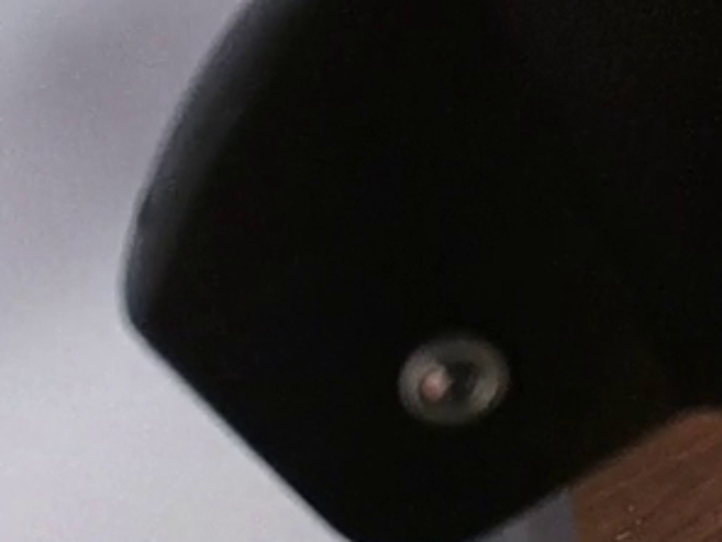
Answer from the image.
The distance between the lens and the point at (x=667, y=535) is 0.356 m.
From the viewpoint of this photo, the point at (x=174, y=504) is 0.436 m away.
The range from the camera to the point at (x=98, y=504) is 0.428 m.
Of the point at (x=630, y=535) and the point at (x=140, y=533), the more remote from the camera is the point at (x=140, y=533).
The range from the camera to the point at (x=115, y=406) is 0.409 m.
